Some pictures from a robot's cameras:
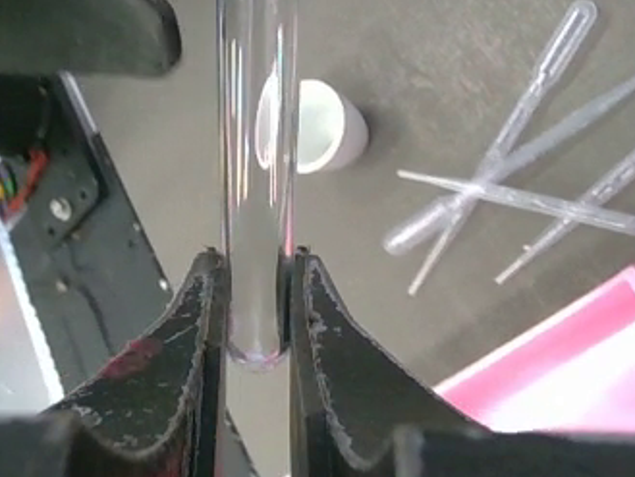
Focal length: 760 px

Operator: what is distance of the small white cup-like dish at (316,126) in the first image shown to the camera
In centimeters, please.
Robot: 38.7
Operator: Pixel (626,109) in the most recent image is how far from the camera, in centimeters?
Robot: 31.9
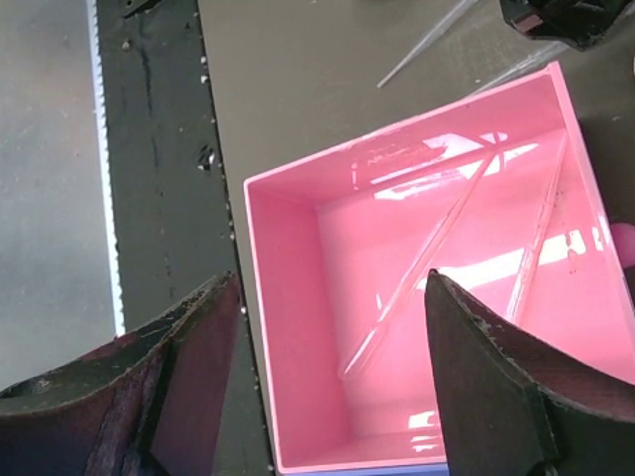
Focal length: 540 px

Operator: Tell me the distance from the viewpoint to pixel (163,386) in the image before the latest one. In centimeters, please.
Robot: 8.4
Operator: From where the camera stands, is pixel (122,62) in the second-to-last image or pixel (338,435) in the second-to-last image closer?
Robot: pixel (338,435) in the second-to-last image
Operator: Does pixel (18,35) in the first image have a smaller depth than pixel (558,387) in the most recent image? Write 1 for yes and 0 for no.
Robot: 0
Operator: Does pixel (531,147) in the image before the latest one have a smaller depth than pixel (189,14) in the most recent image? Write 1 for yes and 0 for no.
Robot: 1
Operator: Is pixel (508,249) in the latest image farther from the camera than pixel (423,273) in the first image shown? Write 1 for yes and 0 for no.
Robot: 0
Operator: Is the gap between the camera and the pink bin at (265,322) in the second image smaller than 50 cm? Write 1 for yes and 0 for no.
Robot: 1
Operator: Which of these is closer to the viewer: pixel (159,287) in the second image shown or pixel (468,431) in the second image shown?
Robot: pixel (468,431) in the second image shown
